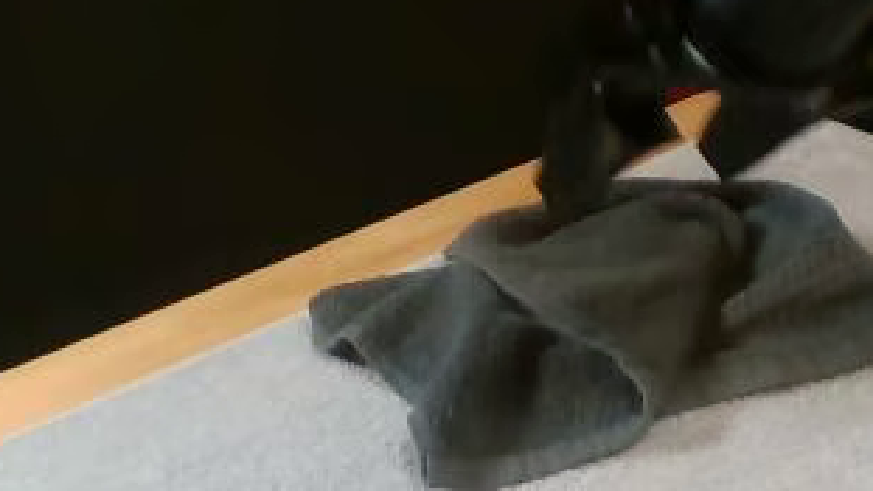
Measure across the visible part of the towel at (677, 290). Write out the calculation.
True size ≈ 20.2 cm
Edge pixels: (398, 389), (845, 232)
Size in pixels = sqrt((845 - 398)^2 + (389 - 232)^2) = 474 px
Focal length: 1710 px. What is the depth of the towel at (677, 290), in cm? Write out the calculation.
Distance = focal length * true size / size in pixels = 1710 * 20.2 / 474 = 72.9 cm
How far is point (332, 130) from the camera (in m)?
1.45
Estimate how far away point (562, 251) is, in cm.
75.6
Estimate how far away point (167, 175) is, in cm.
136.6
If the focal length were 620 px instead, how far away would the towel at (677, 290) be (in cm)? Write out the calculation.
Distance = focal length * true size / size in pixels = 620 * 20.2 / 474 = 26.4 cm
